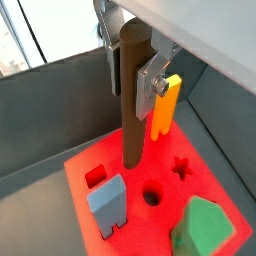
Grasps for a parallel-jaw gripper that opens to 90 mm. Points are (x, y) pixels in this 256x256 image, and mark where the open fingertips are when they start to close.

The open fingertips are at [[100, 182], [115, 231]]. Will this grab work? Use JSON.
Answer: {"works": true}

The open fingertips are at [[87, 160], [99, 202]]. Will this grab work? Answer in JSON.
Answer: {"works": false, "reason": "finger_hits_object"}

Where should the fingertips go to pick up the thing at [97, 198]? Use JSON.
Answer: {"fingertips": [[98, 177], [119, 238]]}

